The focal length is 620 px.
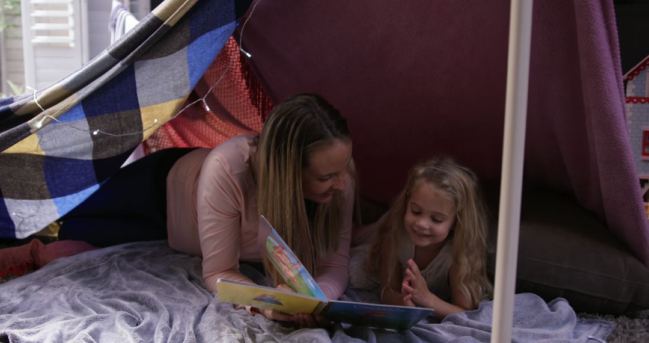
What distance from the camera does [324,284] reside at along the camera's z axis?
4.09 feet

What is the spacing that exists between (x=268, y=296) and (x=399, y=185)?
801 mm

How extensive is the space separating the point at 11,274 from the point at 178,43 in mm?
683

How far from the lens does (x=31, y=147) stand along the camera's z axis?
1276mm

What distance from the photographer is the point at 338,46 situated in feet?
4.99

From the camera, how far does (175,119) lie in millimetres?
1815

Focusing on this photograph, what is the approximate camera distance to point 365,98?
160 cm

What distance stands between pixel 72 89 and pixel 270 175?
1.38ft

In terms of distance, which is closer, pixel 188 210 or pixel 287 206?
pixel 287 206

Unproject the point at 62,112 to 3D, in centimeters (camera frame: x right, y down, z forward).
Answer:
(-51, -11, 120)

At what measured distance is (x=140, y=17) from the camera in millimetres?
2504

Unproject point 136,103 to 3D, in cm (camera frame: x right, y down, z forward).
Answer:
(-37, -14, 123)

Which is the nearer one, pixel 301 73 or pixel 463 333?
pixel 463 333

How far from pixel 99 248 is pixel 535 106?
1.11 m

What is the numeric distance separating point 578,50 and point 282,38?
2.33 feet

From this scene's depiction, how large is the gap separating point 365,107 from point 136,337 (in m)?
0.84

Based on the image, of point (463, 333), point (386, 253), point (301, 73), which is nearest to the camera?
point (463, 333)

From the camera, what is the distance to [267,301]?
102 centimetres

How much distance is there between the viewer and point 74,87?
1191mm

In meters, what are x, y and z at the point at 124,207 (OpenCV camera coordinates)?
(-0.51, 0.09, 1.57)

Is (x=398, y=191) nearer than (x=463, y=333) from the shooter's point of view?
No

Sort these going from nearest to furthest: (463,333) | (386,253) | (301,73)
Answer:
(463,333) < (386,253) < (301,73)

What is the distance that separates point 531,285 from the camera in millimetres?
1300
